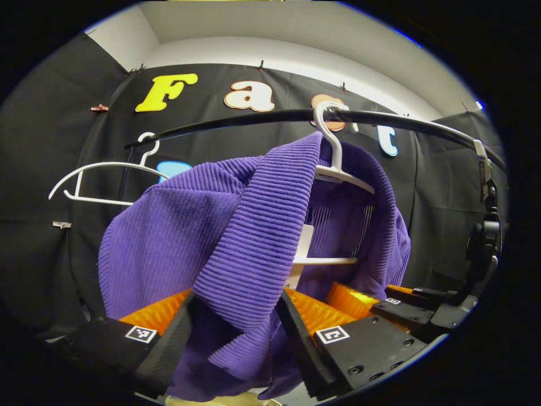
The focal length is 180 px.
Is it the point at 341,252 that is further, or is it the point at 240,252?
the point at 341,252

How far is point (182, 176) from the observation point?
0.426 ft

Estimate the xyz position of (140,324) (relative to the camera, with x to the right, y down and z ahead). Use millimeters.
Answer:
(-68, 79, 58)

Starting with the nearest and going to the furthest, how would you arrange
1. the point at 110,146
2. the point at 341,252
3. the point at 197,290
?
the point at 197,290, the point at 341,252, the point at 110,146

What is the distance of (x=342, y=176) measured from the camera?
182 millimetres

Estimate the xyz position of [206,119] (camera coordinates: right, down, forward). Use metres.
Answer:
(-0.284, -0.454, 0.727)

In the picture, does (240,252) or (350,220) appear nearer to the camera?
(240,252)

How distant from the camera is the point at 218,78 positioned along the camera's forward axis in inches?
30.38

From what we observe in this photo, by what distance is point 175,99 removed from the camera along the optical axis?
2.335 feet

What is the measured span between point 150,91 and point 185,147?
56.9cm

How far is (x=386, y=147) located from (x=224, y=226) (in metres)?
1.083

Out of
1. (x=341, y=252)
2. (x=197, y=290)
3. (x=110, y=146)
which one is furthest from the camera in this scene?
(x=110, y=146)

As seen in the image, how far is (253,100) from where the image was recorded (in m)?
0.779

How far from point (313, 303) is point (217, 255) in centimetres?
8.0

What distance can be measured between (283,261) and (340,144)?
146 millimetres

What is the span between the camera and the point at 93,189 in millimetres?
584

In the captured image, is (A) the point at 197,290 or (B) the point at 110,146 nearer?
(A) the point at 197,290

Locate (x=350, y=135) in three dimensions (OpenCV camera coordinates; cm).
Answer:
(43.8, -39.9, 82.5)

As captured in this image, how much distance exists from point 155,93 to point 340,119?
107.4 cm

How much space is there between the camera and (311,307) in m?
0.103

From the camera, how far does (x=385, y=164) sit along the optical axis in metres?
0.839

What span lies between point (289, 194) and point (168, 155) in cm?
76.3

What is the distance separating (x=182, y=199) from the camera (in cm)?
12.6
